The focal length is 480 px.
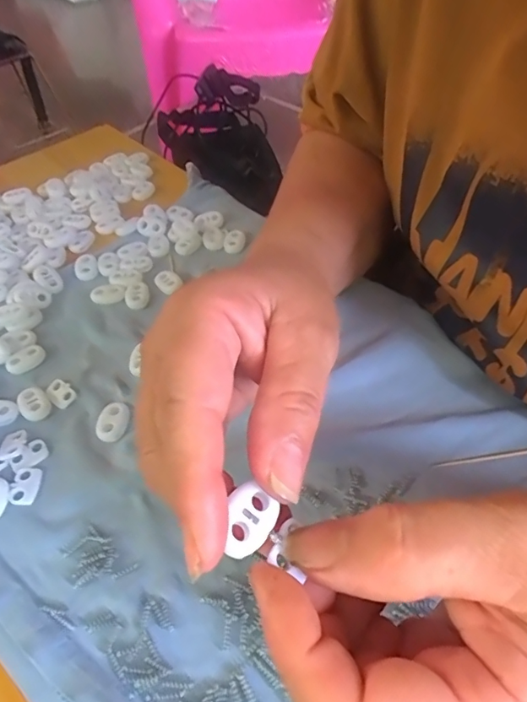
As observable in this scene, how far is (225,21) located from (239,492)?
4.446ft

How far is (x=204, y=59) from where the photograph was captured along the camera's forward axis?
3.637 feet

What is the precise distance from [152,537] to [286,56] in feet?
3.700

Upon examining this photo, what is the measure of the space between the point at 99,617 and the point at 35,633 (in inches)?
0.96

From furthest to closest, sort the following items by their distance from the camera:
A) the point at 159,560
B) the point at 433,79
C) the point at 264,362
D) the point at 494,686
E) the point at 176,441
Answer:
the point at 433,79
the point at 159,560
the point at 264,362
the point at 176,441
the point at 494,686

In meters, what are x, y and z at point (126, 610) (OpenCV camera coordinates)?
(-0.056, 0.105, 0.196)

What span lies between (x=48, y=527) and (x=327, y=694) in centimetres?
16.3

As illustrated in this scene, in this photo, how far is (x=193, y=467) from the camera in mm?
128

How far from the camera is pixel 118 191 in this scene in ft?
1.314

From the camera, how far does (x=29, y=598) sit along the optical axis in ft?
0.662

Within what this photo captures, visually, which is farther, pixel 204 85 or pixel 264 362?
pixel 204 85

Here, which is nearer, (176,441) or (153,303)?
(176,441)

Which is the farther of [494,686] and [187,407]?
[187,407]

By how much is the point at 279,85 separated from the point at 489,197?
940 mm

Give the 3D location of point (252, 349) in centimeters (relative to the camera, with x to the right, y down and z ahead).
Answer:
(-0.4, 0.0, 16.0)

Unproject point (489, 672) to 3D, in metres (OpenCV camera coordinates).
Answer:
(0.049, 0.070, 0.105)

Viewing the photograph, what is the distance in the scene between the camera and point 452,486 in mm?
225

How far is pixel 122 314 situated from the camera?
309 mm

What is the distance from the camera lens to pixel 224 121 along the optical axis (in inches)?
28.42

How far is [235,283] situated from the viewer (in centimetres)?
16.1

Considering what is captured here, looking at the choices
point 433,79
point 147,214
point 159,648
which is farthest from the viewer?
point 147,214

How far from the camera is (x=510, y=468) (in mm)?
227

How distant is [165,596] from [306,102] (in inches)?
12.86
